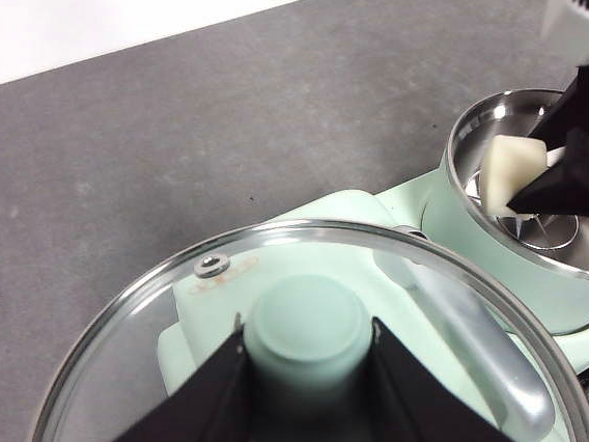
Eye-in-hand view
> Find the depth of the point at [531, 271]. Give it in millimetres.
roughly 274 millimetres
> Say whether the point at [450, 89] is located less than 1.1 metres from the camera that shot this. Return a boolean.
true
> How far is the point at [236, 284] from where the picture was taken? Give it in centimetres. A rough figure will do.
roughly 17 centimetres
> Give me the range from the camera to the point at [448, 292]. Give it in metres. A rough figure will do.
roughly 0.18 metres
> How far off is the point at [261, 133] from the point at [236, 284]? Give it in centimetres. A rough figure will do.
roughly 36 centimetres
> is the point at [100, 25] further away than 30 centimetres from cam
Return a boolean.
true
